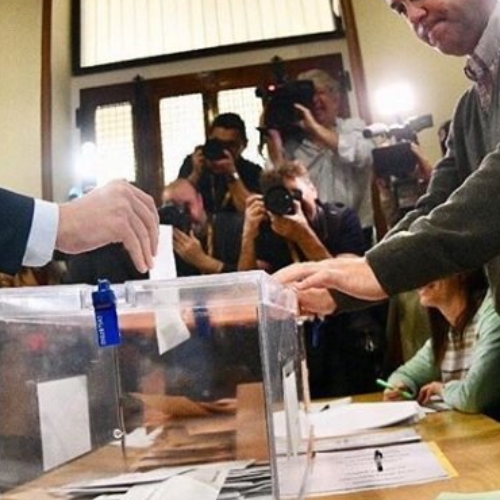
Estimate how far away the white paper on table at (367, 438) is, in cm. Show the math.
Opposite edges: (313, 446), (418, 433)
True size ≈ 16.7 cm
Size in the image = √((418 − 313)² + (446 − 433)²) = 106 px
Focal length ≈ 670 px
Distance from the camera = focal length × true size ÷ size in the image = 670 × 16.7 ÷ 106 = 105.6 cm
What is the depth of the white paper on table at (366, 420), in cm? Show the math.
Opposite edges: (310, 424), (421, 408)
True size ≈ 20.4 cm
Size in the image = √((421 − 310)² + (424 − 408)²) = 112 px
Distance from the camera = focal length × true size ÷ size in the image = 670 × 20.4 ÷ 112 = 122.0 cm
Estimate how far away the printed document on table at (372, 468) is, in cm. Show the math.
Opposite edges: (308, 477), (448, 461)
True size ≈ 17.1 cm
Size in the image = √((448 − 308)² + (477 − 461)²) = 141 px
Distance from the camera = focal length × true size ÷ size in the image = 670 × 17.1 ÷ 141 = 81.3 cm
